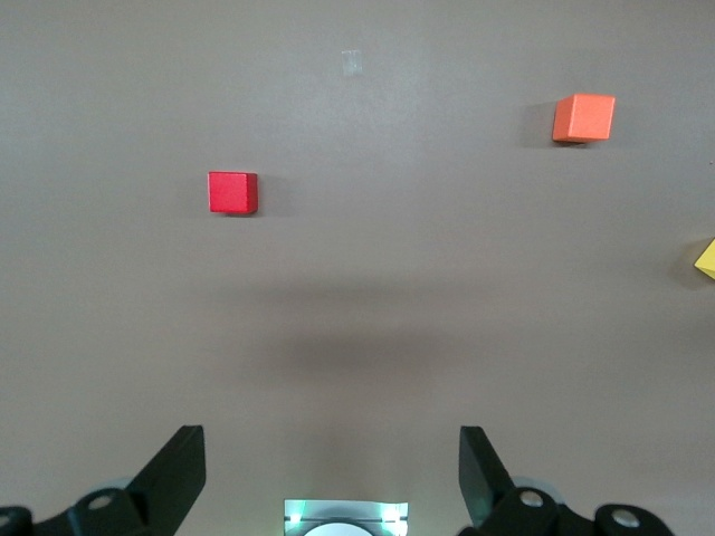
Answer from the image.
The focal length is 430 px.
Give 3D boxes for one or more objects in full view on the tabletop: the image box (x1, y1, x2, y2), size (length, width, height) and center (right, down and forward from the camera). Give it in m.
orange cube: [553, 94, 616, 143], [0.057, 0.051, 0.043], [0.277, -0.183, 0.536] m
red cube: [208, 171, 258, 214], [0.052, 0.050, 0.051], [-0.156, -0.097, 0.556] m

